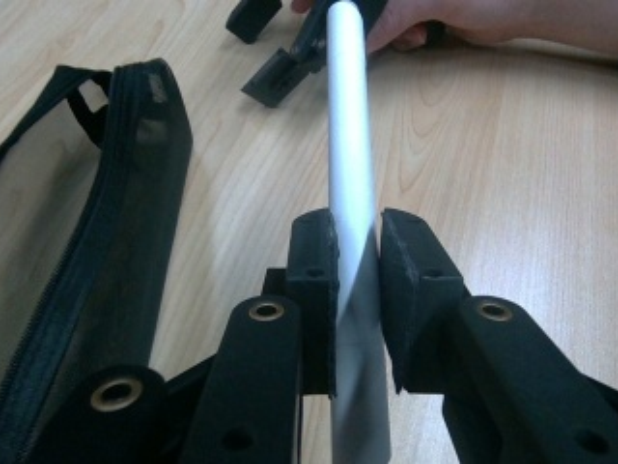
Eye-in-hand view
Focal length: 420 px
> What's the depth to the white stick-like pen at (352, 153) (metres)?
0.109
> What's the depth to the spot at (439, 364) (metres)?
0.080
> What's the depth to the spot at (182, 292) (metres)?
0.220
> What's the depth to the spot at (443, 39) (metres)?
0.316
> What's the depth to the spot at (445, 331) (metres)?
0.077
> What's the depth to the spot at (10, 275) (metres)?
0.229
